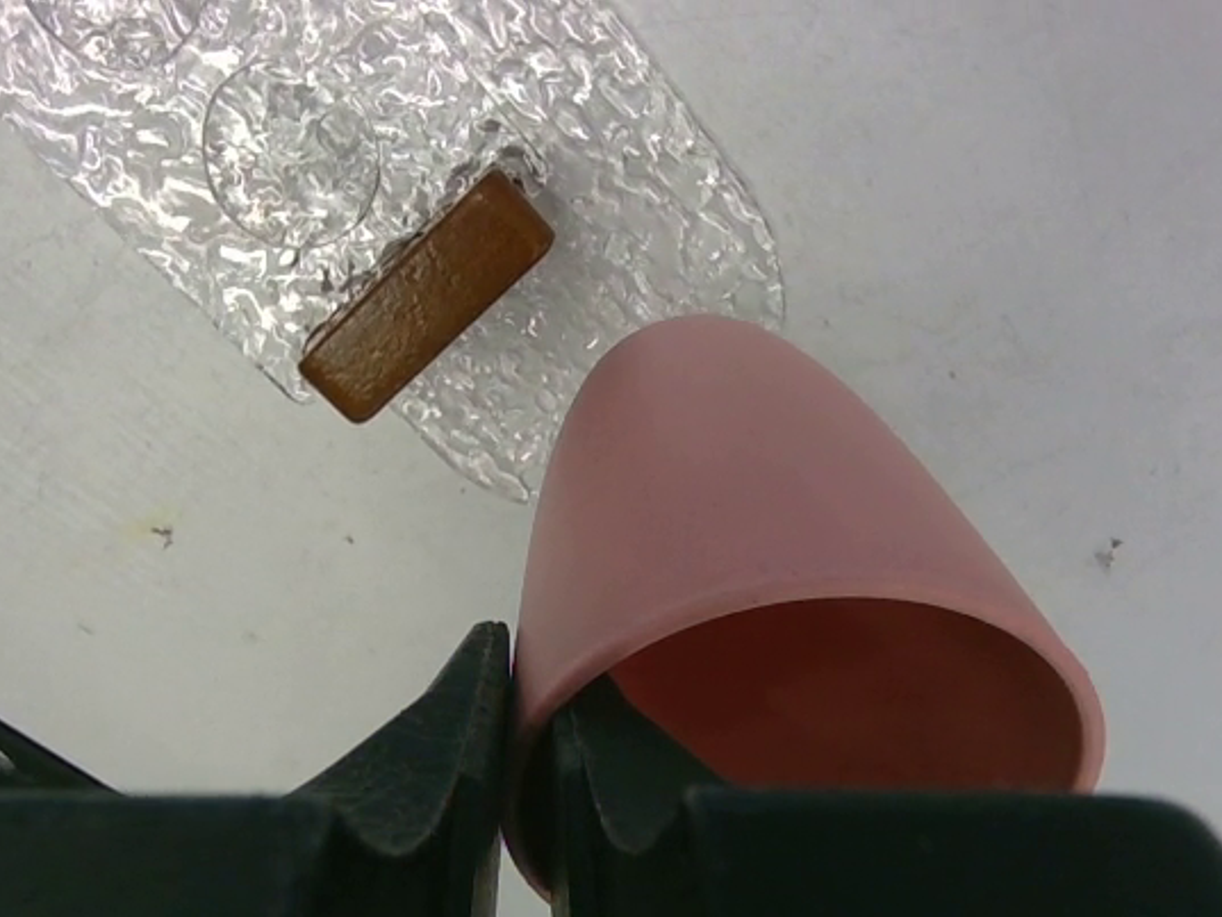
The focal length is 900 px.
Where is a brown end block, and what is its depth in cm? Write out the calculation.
Pixel: (492, 233)
Endpoints: (323, 394), (529, 201)
Span in pixels = √((529 - 323)² + (394 - 201)²) = 282 px
Real span ≈ 5.8 cm
Depth = focal length · real span / span in pixels = 900 · 5.8 / 282 = 18.5 cm
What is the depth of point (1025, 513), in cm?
29.4
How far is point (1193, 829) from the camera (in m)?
0.033
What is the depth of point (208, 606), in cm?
30.7
